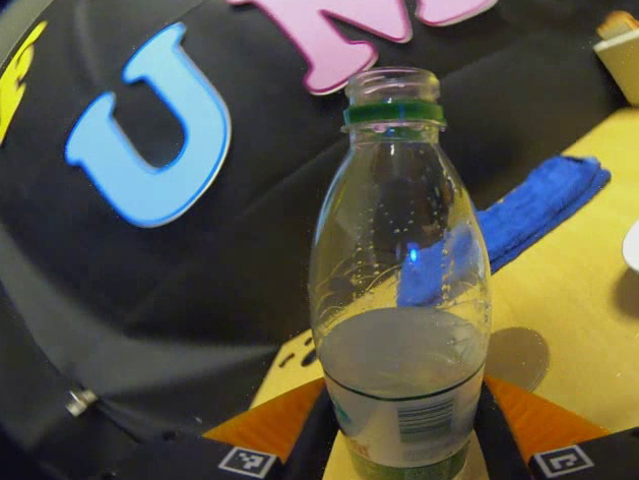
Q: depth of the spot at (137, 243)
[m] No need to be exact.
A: The camera is 0.56 meters from the spot at (137, 243).
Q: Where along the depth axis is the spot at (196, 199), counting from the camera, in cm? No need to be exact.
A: Estimated at 50 centimeters.
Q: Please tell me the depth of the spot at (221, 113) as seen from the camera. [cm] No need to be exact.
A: Somewhere near 44 centimeters.
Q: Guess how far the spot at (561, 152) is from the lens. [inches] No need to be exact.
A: Depth: 17 inches.
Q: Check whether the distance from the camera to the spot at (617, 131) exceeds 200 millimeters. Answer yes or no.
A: Yes.
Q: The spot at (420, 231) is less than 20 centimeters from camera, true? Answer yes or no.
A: Yes.
